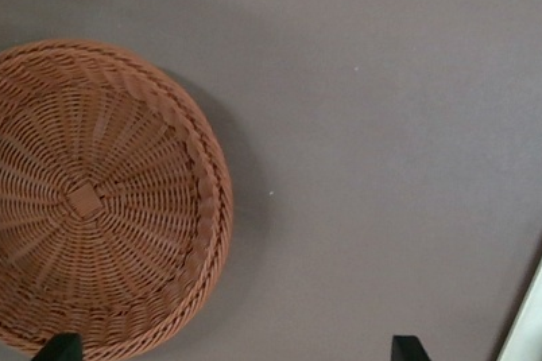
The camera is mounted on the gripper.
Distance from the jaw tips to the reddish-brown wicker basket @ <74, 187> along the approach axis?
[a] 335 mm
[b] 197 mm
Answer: [a]
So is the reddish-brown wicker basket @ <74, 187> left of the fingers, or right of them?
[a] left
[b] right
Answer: [a]
